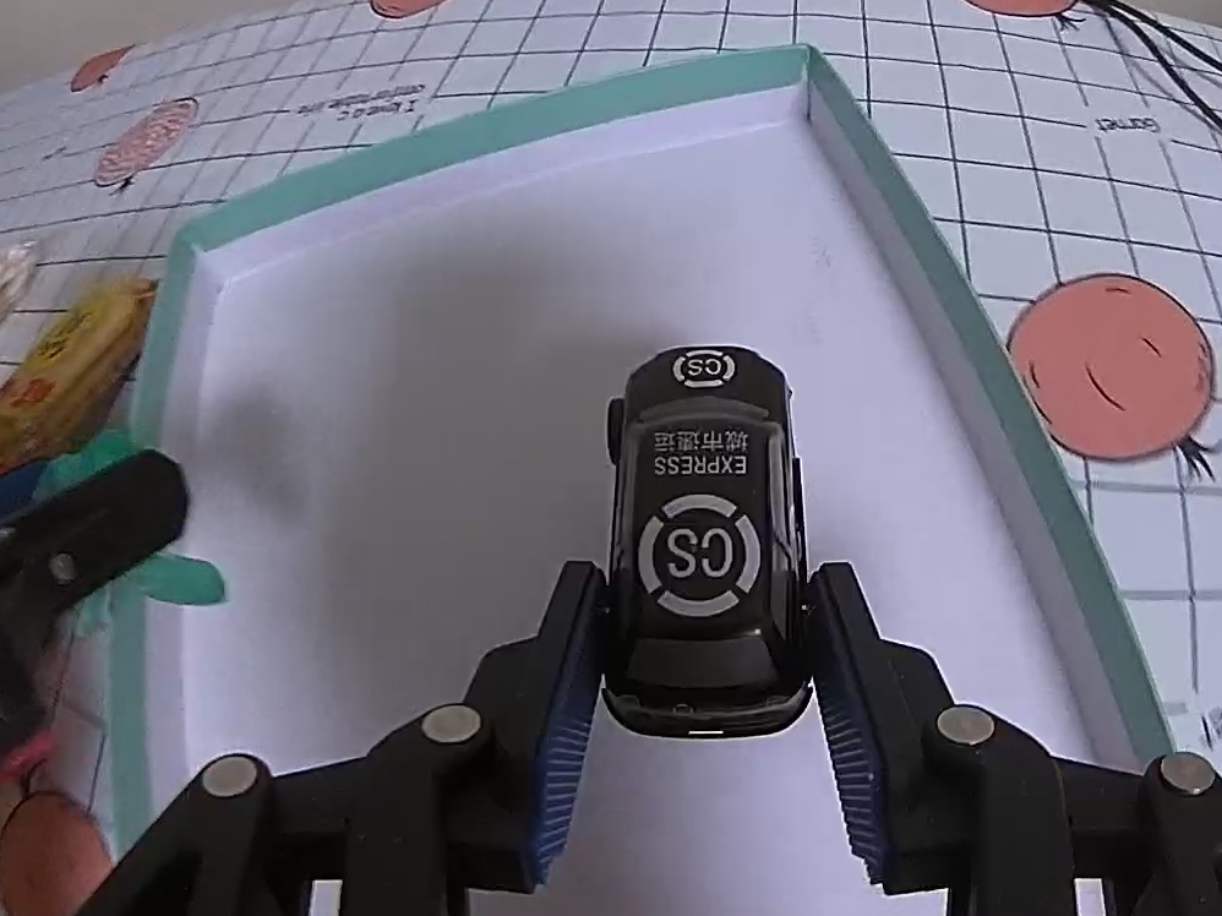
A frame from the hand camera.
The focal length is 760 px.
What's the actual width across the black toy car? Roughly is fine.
Around 3 cm.
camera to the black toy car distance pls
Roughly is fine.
Around 11 cm.
